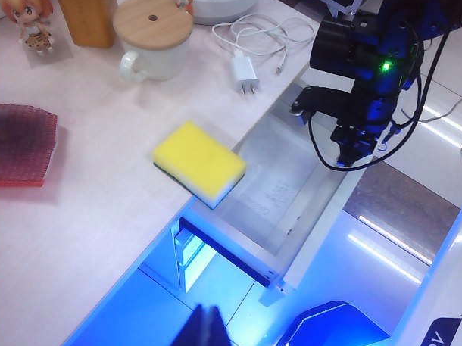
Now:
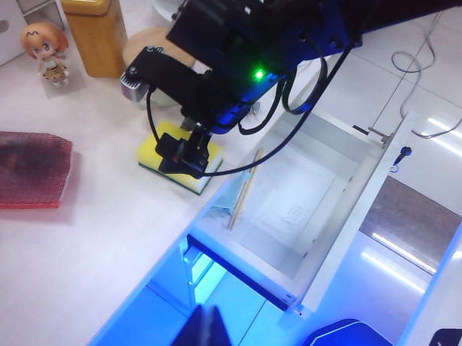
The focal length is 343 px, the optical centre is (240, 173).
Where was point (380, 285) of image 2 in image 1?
[368, 268]
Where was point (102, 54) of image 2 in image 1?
[90, 20]
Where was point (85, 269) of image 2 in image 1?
[72, 251]
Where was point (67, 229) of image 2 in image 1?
[52, 209]
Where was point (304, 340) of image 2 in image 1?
[292, 321]
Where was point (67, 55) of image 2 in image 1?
[52, 21]
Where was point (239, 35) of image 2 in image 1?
moved
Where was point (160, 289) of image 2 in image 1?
[151, 270]
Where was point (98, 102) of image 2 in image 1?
[85, 74]
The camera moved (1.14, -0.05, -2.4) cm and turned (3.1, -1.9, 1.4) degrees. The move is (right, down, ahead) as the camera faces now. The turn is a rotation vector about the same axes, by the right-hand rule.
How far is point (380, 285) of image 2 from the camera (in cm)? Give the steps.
Match in image 1: (368, 268)
Lens distortion: small
Without the rotation = (368, 268) rotated by (-3.1, 1.9, -1.4) degrees = (386, 286)
Parallax in x = 386 − 380 = 6 px, too small to triangulate
Depth by eye ≈ 120.0 cm
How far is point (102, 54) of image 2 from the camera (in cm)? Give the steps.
Match in image 1: (90, 20)
Lens distortion: small
Without the rotation = (90, 20) rotated by (-3.1, 1.9, -1.4) degrees = (103, 47)
Parallax in y = 47 − 54 = -7 px, too small to triangulate
Depth by eye ≈ 53.3 cm
